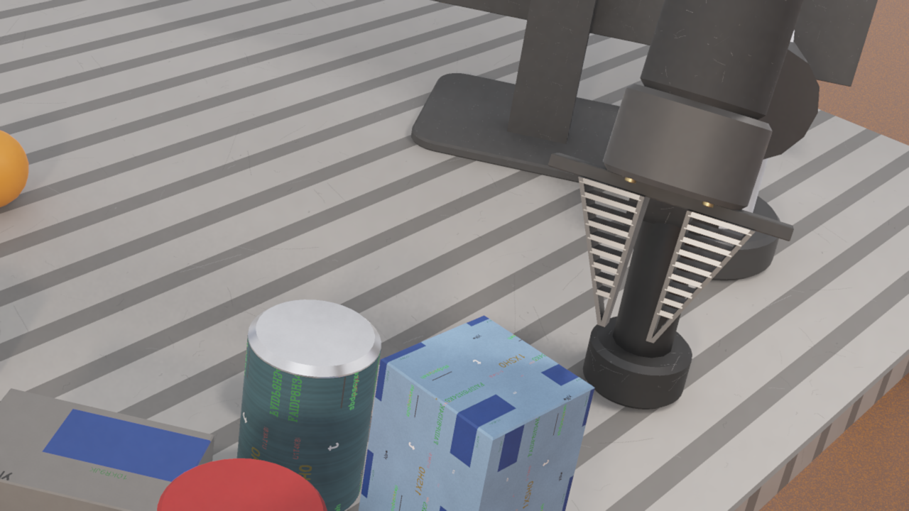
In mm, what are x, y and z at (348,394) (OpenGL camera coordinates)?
(-58, -75, -770)

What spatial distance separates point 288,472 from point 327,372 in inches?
4.41

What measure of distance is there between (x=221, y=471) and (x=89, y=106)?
26.23 inches

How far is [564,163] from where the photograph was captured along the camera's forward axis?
0.618 meters

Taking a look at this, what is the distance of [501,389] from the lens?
61.1 cm

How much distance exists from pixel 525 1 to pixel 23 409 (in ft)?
2.182

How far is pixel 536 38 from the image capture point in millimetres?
1246

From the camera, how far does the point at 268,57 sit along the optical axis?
138.6 cm

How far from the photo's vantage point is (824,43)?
1227 mm

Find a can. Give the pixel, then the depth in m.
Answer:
(311, 394), 0.761 m

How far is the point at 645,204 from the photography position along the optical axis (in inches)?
24.69

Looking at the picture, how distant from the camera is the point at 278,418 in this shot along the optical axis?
77.3cm

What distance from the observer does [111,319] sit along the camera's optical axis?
3.150ft

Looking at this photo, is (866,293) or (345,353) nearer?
(345,353)

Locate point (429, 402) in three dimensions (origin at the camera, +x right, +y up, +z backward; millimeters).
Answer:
(-11, -62, -603)

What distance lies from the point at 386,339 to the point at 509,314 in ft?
0.338

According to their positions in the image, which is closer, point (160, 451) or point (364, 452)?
point (160, 451)

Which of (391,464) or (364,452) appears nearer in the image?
(391,464)
